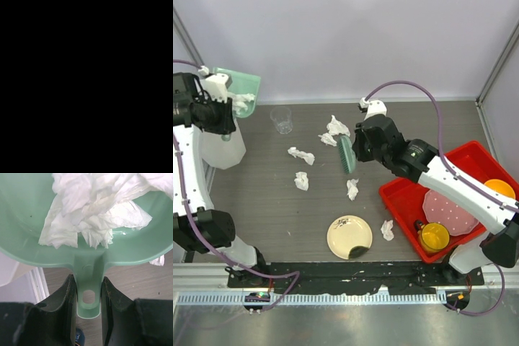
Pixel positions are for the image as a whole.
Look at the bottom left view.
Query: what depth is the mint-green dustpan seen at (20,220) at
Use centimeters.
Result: Approximately 11.5 cm
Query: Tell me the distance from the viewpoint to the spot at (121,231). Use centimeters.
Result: Approximately 12.2 cm
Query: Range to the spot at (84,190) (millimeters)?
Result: Approximately 99 mm
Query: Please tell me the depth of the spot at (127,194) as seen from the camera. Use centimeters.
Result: Approximately 10.1 cm
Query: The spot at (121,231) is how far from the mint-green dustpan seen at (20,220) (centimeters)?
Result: Approximately 8.4 cm
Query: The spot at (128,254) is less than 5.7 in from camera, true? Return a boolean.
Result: True
